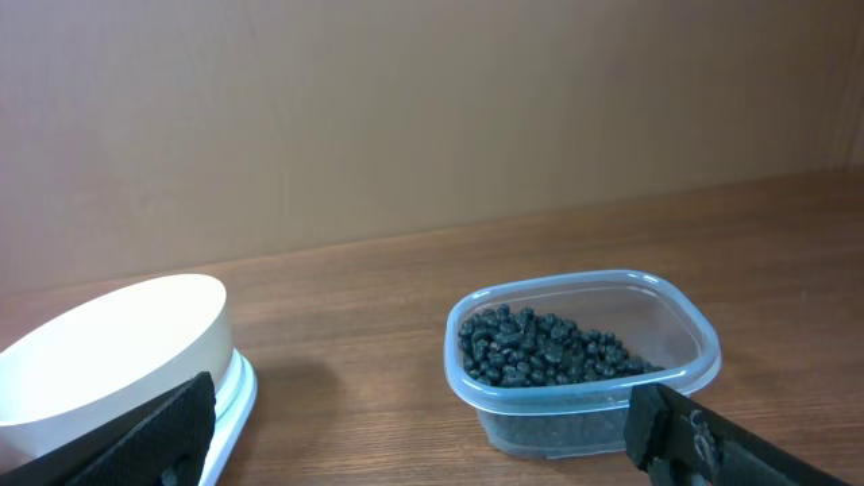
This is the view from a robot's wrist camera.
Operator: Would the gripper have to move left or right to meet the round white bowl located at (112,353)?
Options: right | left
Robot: left
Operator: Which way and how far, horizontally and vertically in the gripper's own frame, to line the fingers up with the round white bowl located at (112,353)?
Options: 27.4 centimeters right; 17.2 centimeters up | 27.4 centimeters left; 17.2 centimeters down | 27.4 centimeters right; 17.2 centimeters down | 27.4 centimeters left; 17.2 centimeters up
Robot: 27.4 centimeters left; 17.2 centimeters down
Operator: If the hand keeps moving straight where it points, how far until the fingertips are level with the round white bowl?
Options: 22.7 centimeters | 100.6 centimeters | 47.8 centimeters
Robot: 22.7 centimeters
